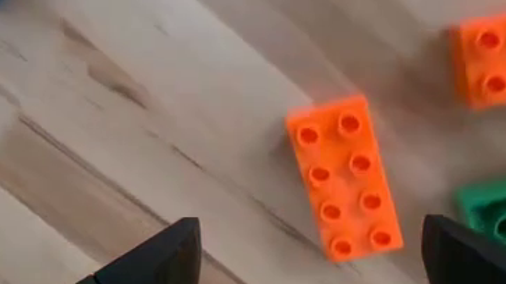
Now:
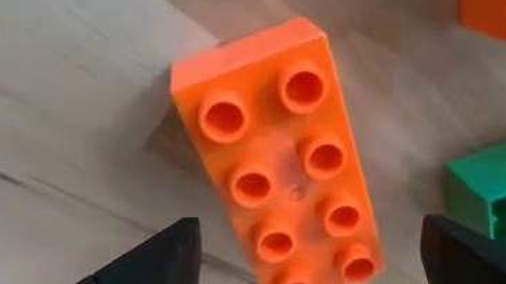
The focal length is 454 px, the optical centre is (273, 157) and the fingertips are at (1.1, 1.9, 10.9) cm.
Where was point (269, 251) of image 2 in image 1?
[327, 217]
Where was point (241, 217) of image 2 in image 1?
[313, 193]
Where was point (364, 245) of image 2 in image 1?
[384, 223]
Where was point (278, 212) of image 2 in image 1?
[333, 192]
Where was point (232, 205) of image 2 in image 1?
[309, 184]
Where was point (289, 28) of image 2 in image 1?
[352, 97]
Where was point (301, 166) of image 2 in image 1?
[347, 166]
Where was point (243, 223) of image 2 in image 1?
[314, 197]
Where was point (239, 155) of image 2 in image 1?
[314, 156]
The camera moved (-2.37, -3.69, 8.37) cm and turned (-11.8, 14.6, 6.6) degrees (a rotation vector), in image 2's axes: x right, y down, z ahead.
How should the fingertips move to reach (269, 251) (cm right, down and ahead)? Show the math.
Match in image 1: (327, 217)
Lens distortion: small
With the camera's turn undone = (327, 217) rotated by (11.8, -14.6, -6.6) degrees = (212, 123)
Parallax in y = 123 − 251 = -128 px
Pixels from centre = 123 − 157 = -34 px
Depth = (focal length × move down − pixels from centre × move ahead) ÷ parallax = (454 × (-3.69) − (-34) × 8.37) ÷ (-128) = (-1675.26 − (-284.58)) ÷ (-128) = -1390.68 ÷ (-128) = 10.9 cm
Right of the camera = (x − centre x) × depth ÷ focal length = (269 − 273) × 10.9 ÷ 454 = -0.1 cm
Down from the camera = (y − centre y) × depth ÷ focal length = (251 − 157) × 10.9 ÷ 454 = 2.3 cm
Offset = (right, down, depth) − fingertips = (-0.1, 2.3, 10.9) − (1.1, 1.9, 10.9) = (-1.2, 0.4, 0.0) cm
Between the fingers? yes
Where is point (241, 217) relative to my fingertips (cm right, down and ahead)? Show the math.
Match in image 1: (313, 193)
Lens distortion: small
With the camera's turn undone = (313, 193) rotated by (11.8, -14.6, -6.6) degrees = (195, 101)
Parallax in y = 101 − 217 = -116 px
Pixels from centre = 101 − 157 = -56 px
Depth = (focal length × move down − pixels from centre × move ahead) ÷ parallax = (454 × (-3.69) − (-56) × 8.37) ÷ (-116) = (-1675.26 − (-468.72)) ÷ (-116) = -1206.54 ÷ (-116) = 10.4 cm
Right of the camera = (x − centre x) × depth ÷ focal length = (241 − 273) × 10.4 ÷ 454 = -0.7 cm
Down from the camera = (y − centre y) × depth ÷ focal length = (217 − 157) × 10.4 ÷ 454 = 1.4 cm
Offset = (right, down, depth) − fingertips = (-0.7, 1.4, 10.4) − (1.1, 1.9, 10.9) = (-1.8, -0.5, -0.5) cm
Between the fingers? yes
